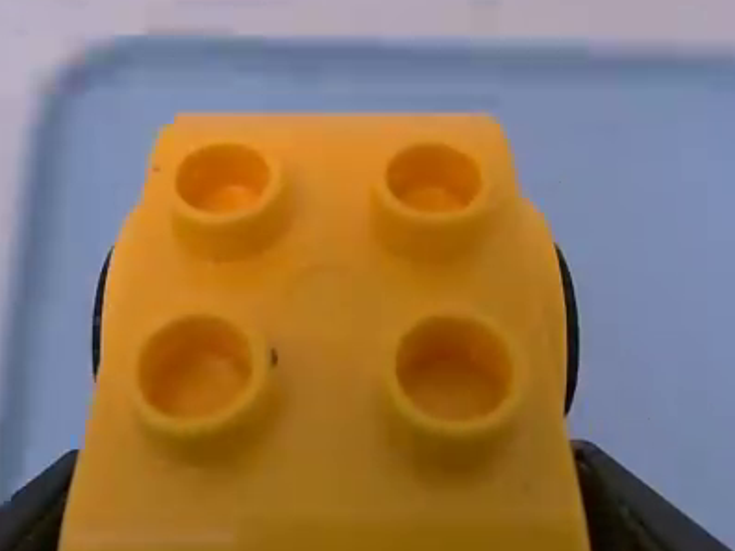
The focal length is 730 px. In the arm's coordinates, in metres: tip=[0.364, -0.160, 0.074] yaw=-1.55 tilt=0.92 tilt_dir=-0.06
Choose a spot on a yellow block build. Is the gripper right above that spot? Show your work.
Yellow block build: at (317, 391)
Going straight down, the gripper lands at: (329, 487)
Gap right in the picture ≈ -0.004 m
Gap up in the picture ≈ 0.005 m
Picture right, in the arm's axes = (cos(yaw), sin(yaw)) = (cos(-1.55), sin(-1.55)) = (0.021, -1.000)
Picture up, in the arm's axes = (-sin(yaw), cos(yaw)) = (1.000, 0.021)
Move = gap right × picture right + gap up × picture up = -0.004 × (0.021, -1.000) + 0.005 × (1.000, 0.021) = (0.005, 0.004) m
New position = tip + move = (0.364, -0.160) + (0.005, 0.004) = (0.369, -0.156) m
Distance to move = √(0.005² + 0.004²) = 0.006 m
Lined up (within 0.02 m)? 0.006 < 0.02, so yes
